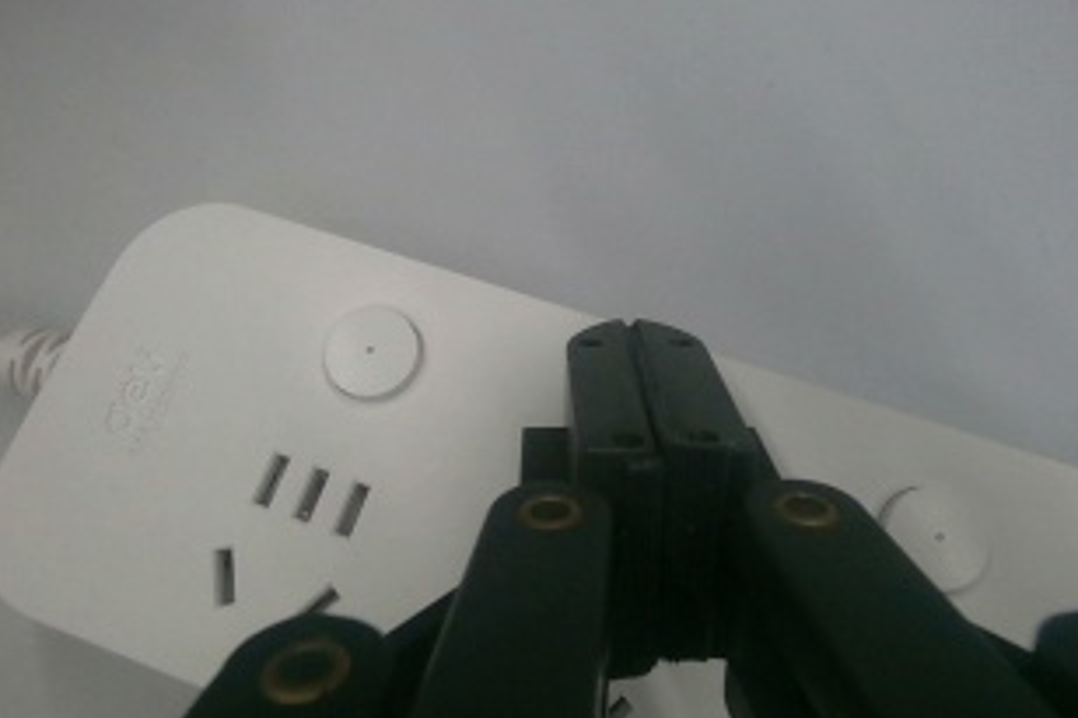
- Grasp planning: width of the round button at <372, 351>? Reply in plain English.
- Looks like 1.5 centimetres.
